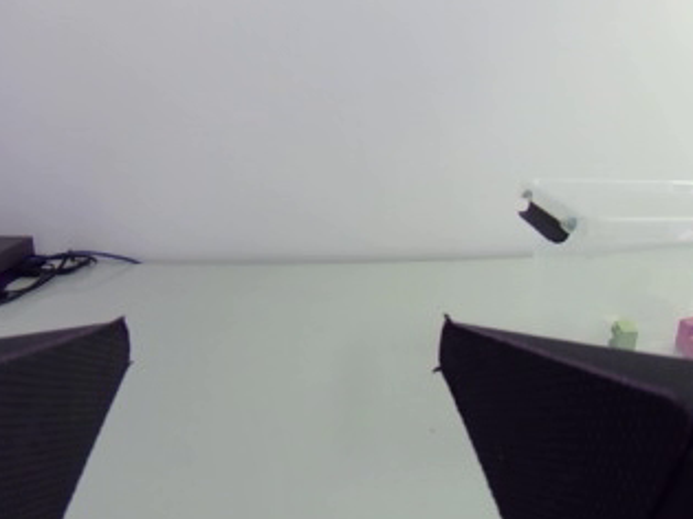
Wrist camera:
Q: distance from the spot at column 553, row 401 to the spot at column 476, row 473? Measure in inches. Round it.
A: 12 in
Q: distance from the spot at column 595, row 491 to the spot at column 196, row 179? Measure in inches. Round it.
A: 31 in
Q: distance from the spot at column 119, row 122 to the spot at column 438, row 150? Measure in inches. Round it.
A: 21 in
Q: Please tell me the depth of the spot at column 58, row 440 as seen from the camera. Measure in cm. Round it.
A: 7 cm
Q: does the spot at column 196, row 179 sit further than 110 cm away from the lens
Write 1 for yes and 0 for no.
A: 0
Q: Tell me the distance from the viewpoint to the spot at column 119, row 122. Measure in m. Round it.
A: 0.74 m
